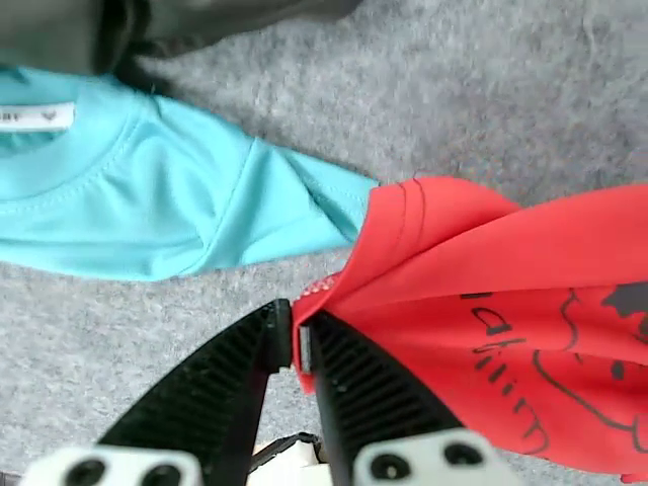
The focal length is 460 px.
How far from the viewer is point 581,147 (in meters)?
0.206

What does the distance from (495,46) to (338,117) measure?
70 mm

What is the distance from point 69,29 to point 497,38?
158 mm

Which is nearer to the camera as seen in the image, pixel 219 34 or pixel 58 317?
pixel 219 34

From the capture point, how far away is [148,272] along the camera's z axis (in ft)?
0.692

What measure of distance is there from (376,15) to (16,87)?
5.80 inches

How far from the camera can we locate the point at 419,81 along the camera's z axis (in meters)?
0.195

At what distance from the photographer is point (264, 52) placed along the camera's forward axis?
0.190 m

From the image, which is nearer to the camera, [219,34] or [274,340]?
[274,340]

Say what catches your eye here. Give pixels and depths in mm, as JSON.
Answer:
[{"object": "teal shirt", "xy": [152, 203], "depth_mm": 195}]

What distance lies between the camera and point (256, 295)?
9.32 inches

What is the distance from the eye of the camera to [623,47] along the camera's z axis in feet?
0.623

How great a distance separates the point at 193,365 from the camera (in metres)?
0.100

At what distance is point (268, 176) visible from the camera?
0.195 m

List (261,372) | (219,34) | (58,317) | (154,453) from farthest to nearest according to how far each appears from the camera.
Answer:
(58,317), (219,34), (261,372), (154,453)

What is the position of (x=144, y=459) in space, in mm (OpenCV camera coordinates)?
(-27, 35, 74)

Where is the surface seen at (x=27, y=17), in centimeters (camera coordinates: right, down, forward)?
(-8.3, -6.4, 13.4)

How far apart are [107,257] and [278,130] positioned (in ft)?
0.306
